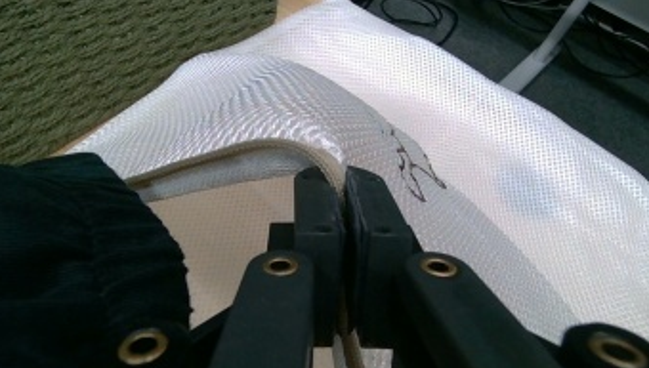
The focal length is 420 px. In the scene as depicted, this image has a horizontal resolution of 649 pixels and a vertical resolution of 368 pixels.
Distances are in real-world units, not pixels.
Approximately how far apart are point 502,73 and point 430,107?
1.234m

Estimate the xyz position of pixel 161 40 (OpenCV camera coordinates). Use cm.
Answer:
(-12.4, -10.9, 30.8)

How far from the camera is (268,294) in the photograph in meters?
0.066

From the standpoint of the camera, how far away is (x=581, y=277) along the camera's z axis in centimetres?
29.5

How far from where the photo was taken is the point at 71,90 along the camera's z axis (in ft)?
0.886

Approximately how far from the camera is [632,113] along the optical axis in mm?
1405

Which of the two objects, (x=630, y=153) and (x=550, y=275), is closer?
(x=550, y=275)

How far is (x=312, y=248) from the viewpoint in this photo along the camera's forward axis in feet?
0.267

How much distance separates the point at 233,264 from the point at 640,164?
1.425 m

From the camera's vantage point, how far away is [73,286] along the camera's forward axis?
95mm

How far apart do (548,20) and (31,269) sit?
1.867 m

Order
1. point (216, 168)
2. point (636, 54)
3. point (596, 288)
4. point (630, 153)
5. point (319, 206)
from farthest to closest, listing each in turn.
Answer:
1. point (636, 54)
2. point (630, 153)
3. point (596, 288)
4. point (216, 168)
5. point (319, 206)

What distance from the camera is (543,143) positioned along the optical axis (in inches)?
13.69

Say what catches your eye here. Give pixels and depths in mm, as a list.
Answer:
- garment (18, 245): 89 mm
- bag (468, 138): 351 mm

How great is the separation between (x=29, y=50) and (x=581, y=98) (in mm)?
1567

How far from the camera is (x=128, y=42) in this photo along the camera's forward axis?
0.937 feet

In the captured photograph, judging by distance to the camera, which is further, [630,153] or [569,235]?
[630,153]

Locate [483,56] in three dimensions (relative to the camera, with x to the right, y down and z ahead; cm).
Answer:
(55.2, -44.6, 148.1)
